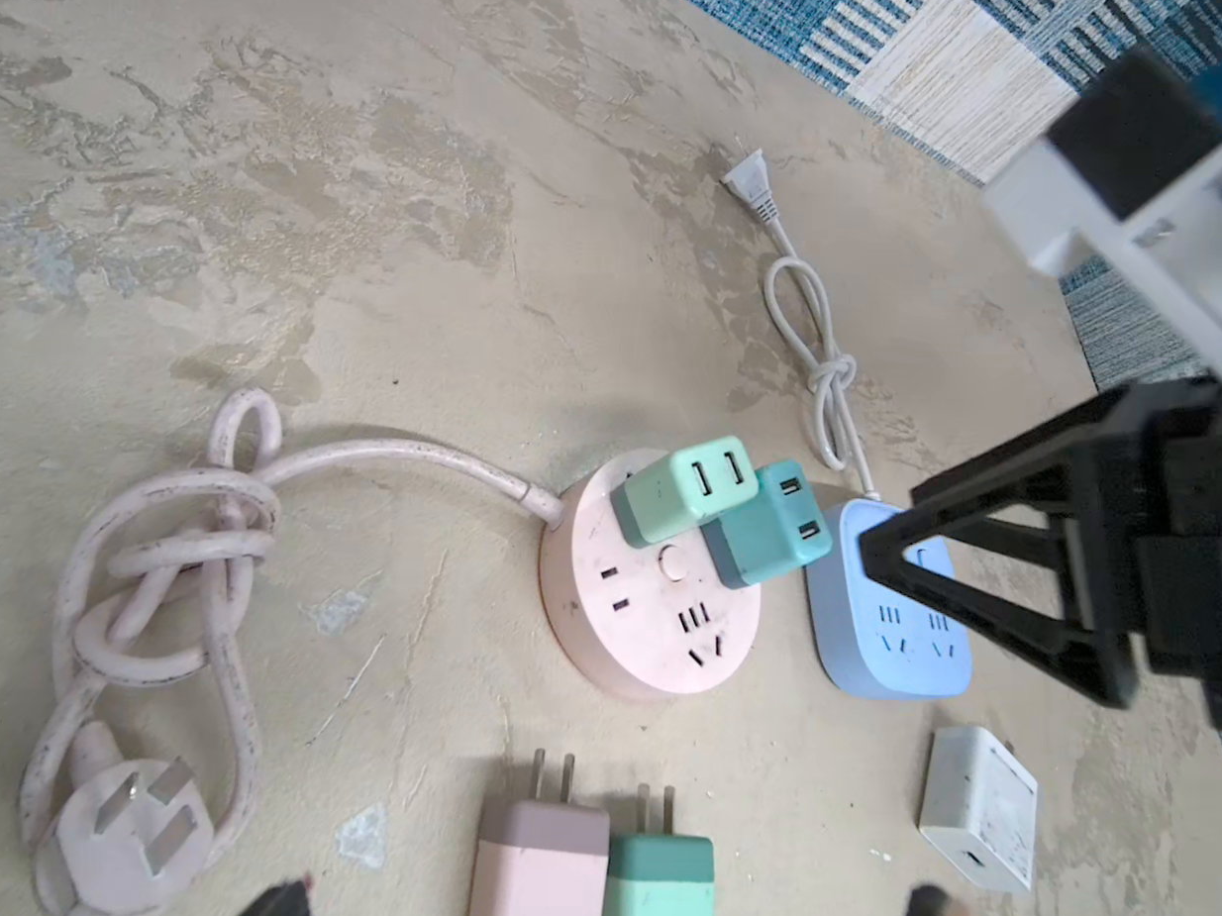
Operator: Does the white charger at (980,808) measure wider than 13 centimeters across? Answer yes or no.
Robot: no
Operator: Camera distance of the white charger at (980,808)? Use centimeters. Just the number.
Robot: 33.7
